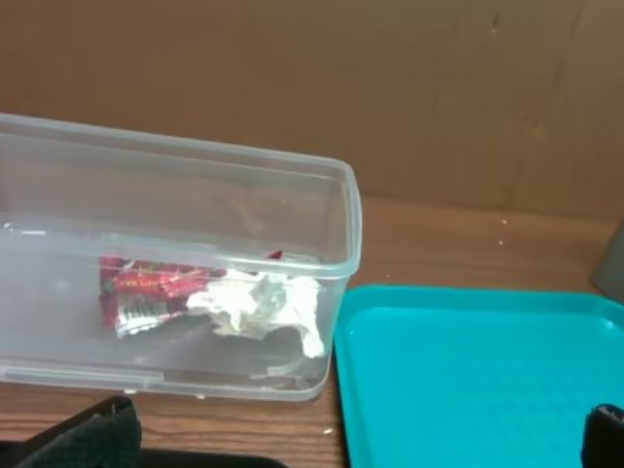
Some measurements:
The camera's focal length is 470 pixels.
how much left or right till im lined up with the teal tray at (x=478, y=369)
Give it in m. right by 0.090 m
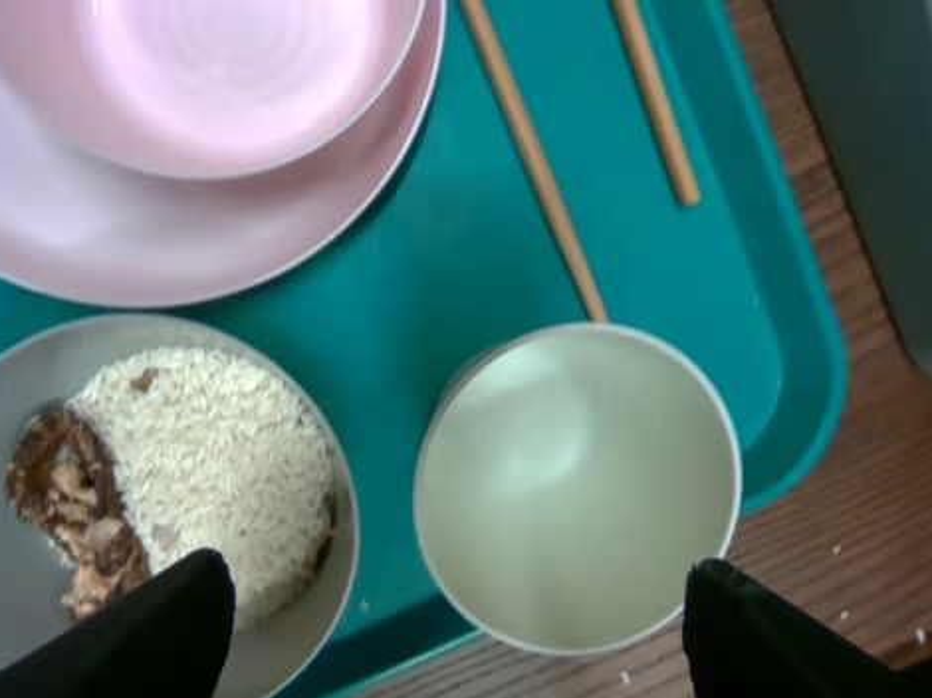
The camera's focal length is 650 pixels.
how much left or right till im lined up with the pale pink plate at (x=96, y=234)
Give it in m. left by 0.112 m
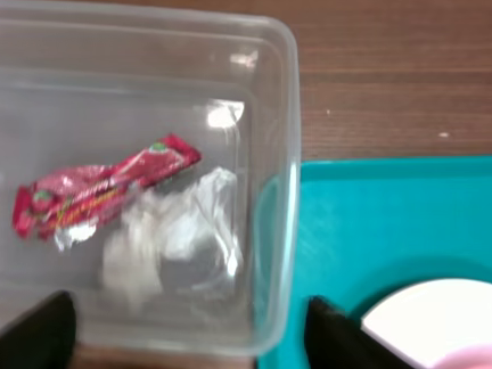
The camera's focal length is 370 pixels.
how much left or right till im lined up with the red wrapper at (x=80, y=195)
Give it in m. left by 0.079 m
